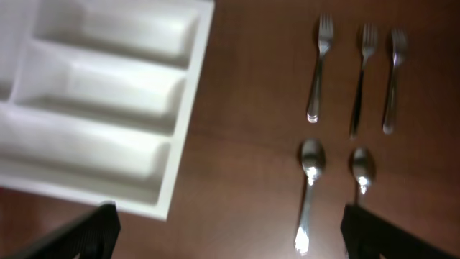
I need to know which of the metal handle located at (315, 94) and the fork located at (326, 26) is closer to the gripper fingertips.
the metal handle
is the metal spoon located at (313, 157) left of the jaws
no
0.1 meters forward along the gripper axis — would that still leave it short of the metal spoon located at (313, 157)?
yes
